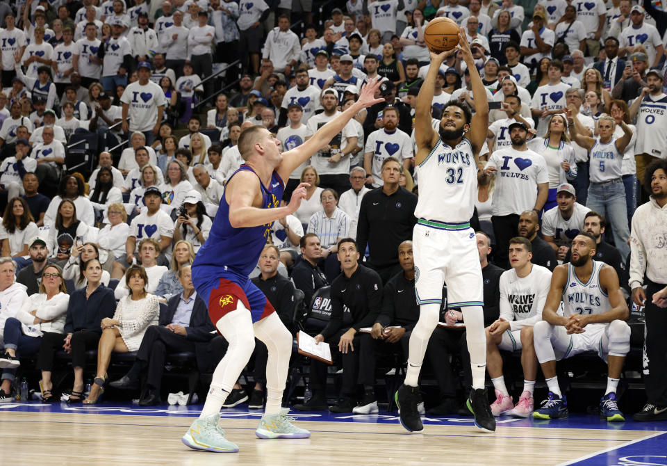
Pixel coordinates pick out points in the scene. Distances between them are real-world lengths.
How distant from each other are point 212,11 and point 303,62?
3175 millimetres

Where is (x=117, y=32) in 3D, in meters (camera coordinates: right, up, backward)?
(-4.75, 4.40, -18.39)

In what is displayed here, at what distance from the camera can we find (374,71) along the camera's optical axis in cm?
1427

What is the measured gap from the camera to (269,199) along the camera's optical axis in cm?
575

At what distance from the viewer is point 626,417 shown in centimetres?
765

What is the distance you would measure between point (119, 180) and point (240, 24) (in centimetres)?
575

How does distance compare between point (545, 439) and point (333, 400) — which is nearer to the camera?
point (545, 439)

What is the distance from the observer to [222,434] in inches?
209

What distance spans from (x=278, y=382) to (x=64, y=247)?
6.88m

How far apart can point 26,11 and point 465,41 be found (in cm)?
1701

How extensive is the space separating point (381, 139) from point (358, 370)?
15.4 feet

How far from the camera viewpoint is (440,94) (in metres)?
13.0

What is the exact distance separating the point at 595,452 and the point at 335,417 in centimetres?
327

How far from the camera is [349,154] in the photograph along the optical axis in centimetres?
1278

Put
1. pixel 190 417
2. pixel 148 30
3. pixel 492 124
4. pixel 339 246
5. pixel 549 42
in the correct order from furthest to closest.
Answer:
pixel 148 30 > pixel 549 42 > pixel 492 124 > pixel 339 246 > pixel 190 417

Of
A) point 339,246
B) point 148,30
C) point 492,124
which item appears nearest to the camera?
point 339,246

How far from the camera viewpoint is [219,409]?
5320 millimetres

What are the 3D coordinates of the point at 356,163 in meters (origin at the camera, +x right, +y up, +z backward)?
(0.36, 1.09, -13.10)

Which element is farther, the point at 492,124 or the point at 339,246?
the point at 492,124

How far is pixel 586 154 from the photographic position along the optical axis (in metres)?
11.4

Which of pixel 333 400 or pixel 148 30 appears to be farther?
pixel 148 30

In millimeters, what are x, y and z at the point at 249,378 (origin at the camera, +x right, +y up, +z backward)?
(-1025, -1782, -10250)

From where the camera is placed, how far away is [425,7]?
16.5 metres
